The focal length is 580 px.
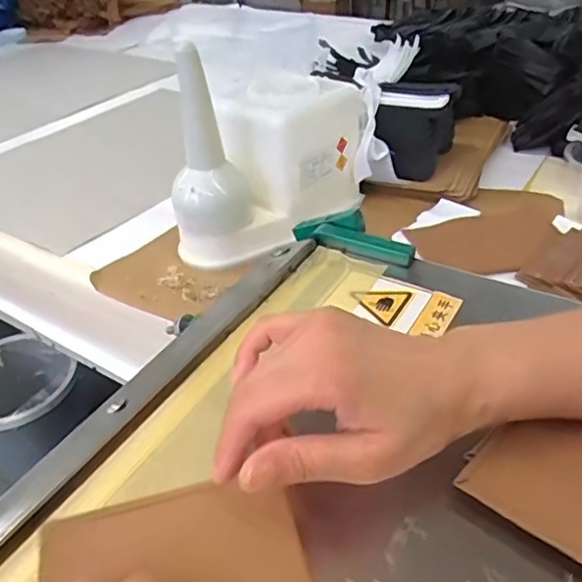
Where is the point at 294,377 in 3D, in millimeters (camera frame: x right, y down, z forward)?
(1, 37, 245)

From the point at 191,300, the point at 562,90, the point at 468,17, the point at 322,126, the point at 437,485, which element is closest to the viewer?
the point at 437,485

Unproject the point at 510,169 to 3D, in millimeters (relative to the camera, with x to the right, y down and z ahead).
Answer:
(345, -191, 909)

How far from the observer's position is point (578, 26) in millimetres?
848

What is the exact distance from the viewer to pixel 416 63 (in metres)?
0.838

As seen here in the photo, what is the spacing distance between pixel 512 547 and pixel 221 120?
55.7 cm

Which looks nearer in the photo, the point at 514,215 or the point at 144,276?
the point at 144,276

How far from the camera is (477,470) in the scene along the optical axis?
27.8 cm

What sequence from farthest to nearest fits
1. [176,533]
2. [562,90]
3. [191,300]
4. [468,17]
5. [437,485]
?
[468,17]
[562,90]
[191,300]
[437,485]
[176,533]

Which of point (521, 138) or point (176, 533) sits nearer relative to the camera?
point (176, 533)

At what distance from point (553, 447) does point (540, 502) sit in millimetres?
36

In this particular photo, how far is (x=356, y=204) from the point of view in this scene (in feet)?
2.549

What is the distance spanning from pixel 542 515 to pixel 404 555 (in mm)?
64

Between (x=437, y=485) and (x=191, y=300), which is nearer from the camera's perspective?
(x=437, y=485)

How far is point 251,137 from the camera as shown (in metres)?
0.649

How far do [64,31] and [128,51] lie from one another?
37.1 cm

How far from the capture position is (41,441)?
1.175 metres

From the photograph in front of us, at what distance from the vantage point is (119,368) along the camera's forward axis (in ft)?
2.425

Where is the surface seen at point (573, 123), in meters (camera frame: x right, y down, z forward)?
(0.390, -0.230, 0.800)

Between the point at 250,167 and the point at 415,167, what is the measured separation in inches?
9.55

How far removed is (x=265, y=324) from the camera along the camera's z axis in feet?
0.980

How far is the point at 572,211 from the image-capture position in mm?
745

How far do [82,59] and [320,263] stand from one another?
1.353 meters
